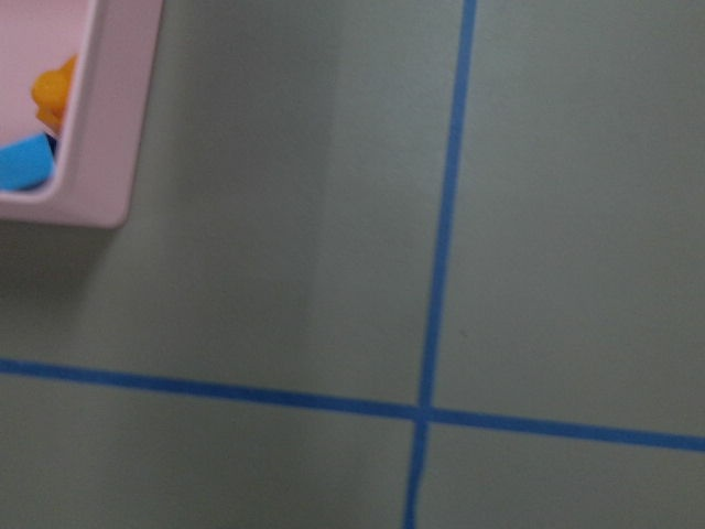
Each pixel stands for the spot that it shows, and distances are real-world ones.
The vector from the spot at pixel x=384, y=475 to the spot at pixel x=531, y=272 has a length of 17.0cm.
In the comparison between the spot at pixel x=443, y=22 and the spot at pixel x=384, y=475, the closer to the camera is the spot at pixel x=384, y=475.
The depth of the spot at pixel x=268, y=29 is 38.1cm.
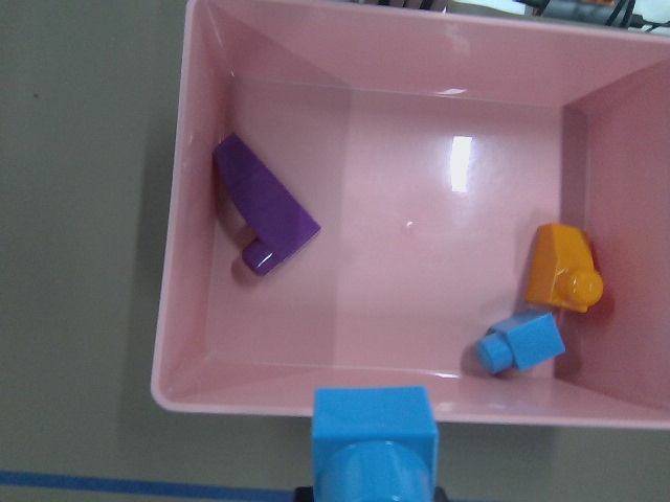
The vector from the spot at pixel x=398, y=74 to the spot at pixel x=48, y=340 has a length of 33.4cm.
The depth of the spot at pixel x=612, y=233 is 37.7cm.
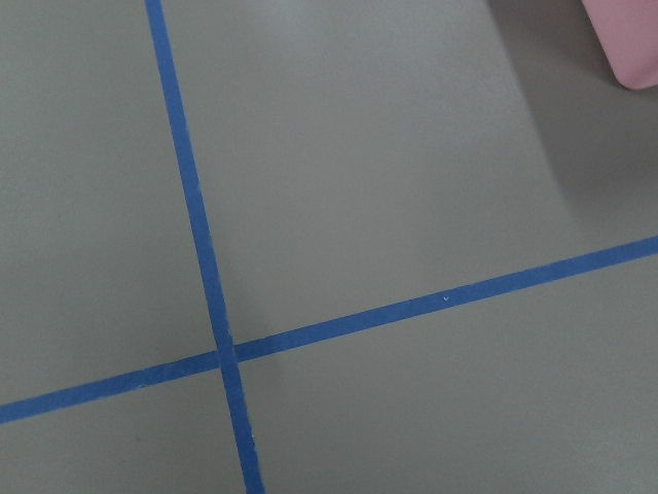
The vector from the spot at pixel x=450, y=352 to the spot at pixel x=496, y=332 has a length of 2.9cm.
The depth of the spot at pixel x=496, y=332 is 27.7cm.
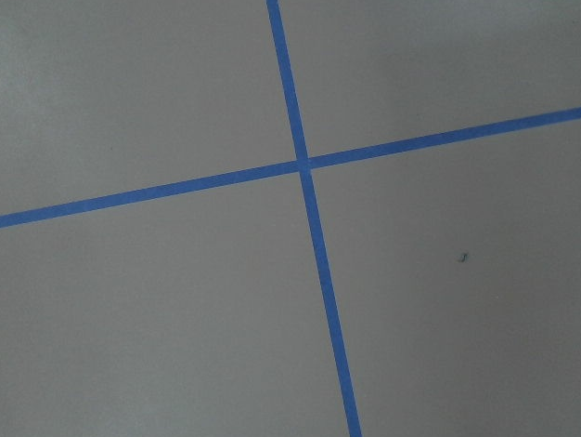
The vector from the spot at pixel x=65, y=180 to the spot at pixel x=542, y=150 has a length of 41.5cm.
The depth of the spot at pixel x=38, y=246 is 37.0cm.
